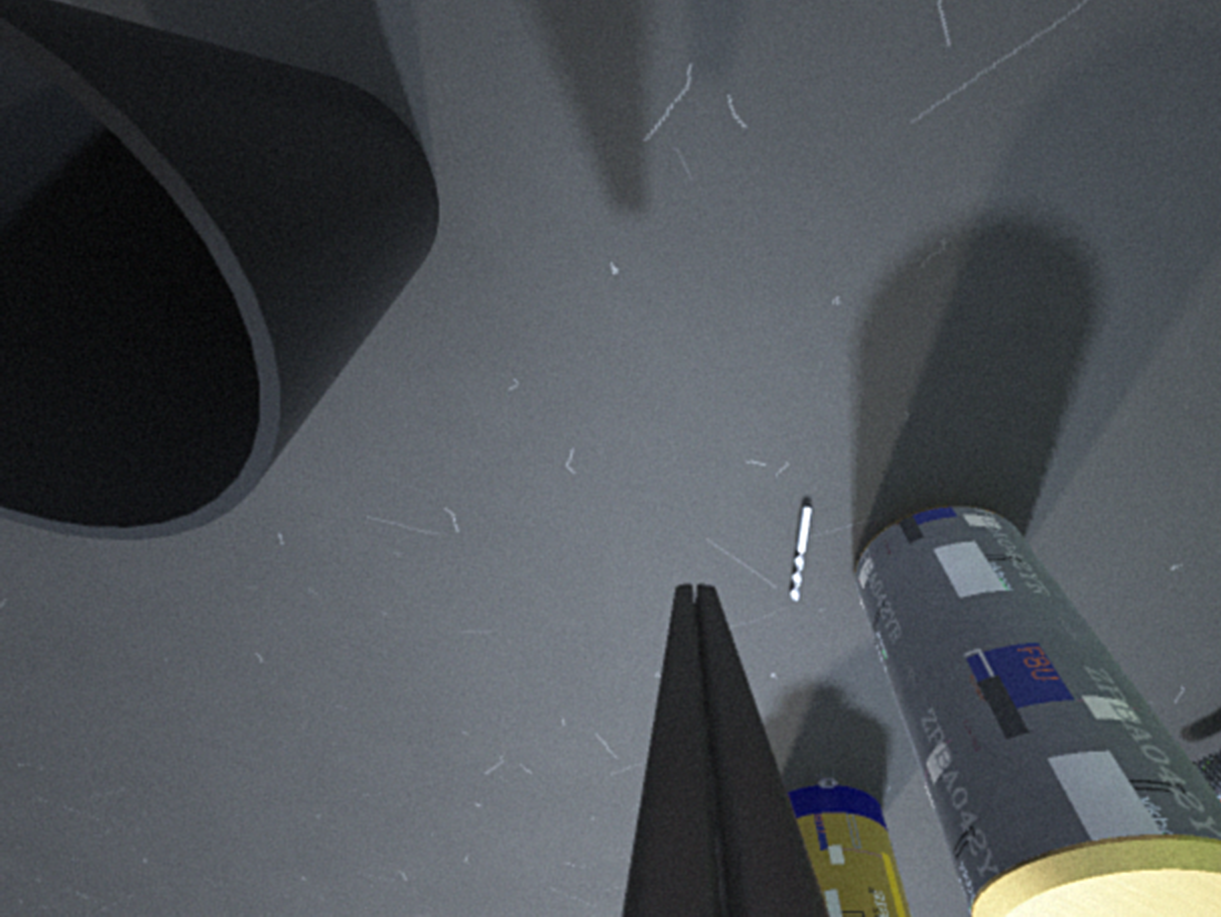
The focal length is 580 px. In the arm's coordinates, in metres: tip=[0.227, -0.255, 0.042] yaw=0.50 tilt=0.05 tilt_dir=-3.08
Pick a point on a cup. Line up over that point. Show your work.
Cup: pixel (146, 293)
Spot straight below the gripper: (687, 418)
Gap right in the picture ≈ -0.138 m
Gap up in the picture ≈ 0.058 m
Picture right, in the arm's axes = (cos(yaw), sin(yaw)) = (cos(0.50), sin(0.50)) = (0.878, 0.479)
Picture up, in the arm's axes = (-sin(yaw), cos(yaw)) = (-0.479, 0.878)
Move = gap right × picture right + gap up × picture up = -0.138 × (0.878, 0.479) + 0.058 × (-0.479, 0.878) = (-0.149, -0.015) m
New position = tip + move = (0.227, -0.255) + (-0.149, -0.015) = (0.078, -0.270) m
Length of the move = √((-0.149)² + (-0.015)²) = 0.150 m
Lined up to begin with (within 0.02 m)? 0.150 ≥ 0.02, so no
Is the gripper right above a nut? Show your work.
Nut: pixel (827, 778)
Spot straight below the gripper: (687, 418)
Gap right in the picture ≈ 0.088 m
Gap up in the picture ≈ -0.222 m
Picture right, in the arm's axes = (cos(yaw), sin(yaw)) = (cos(0.50), sin(0.50)) = (0.878, 0.479)
Picture up, in the arm's axes = (-sin(yaw), cos(yaw)) = (-0.479, 0.878)
Move = gap right × picture right + gap up × picture up = 0.088 × (0.878, 0.479) + (-0.222) × (-0.479, 0.878) = (0.184, -0.153) m
New position = tip + move = (0.227, -0.255) + (0.184, -0.153) = (0.411, -0.408) m
Length of the move = √(0.184² + (-0.153)²) = 0.239 m
Lined up (within 0.02 m)? 0.239 ≥ 0.02, so no
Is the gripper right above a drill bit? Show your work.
Drill bit: pixel (800, 547)
Spot straight below the gripper: (687, 418)
Gap right in the picture ≈ 0.049 m
Gap up in the picture ≈ -0.056 m
Picture right, in the arm's axes = (cos(yaw), sin(yaw)) = (cos(0.50), sin(0.50)) = (0.878, 0.479)
Picture up, in the arm's axes = (-sin(yaw), cos(yaw)) = (-0.479, 0.878)
Move = gap right × picture right + gap up × picture up = 0.049 × (0.878, 0.479) + (-0.056) × (-0.479, 0.878) = (0.070, -0.026) m
New position = tip + move = (0.227, -0.255) + (0.070, -0.026) = (0.297, -0.281) m
Length of the move = √(0.070² + (-0.026)²) = 0.075 m
Lined up (within 0.02 m)? 0.075 ≥ 0.02, so no
